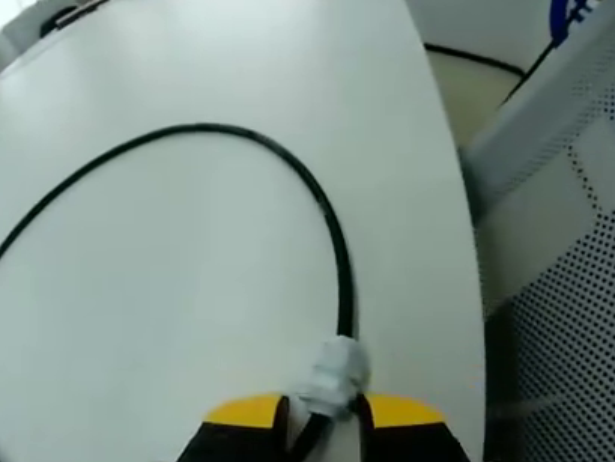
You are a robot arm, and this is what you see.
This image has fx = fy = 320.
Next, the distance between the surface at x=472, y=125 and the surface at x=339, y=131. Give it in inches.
60.6
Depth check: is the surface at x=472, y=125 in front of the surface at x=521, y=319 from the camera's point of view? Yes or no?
no
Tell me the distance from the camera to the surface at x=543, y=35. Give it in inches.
53.8
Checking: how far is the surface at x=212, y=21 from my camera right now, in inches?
14.8
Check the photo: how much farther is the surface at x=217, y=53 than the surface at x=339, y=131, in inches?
3.5
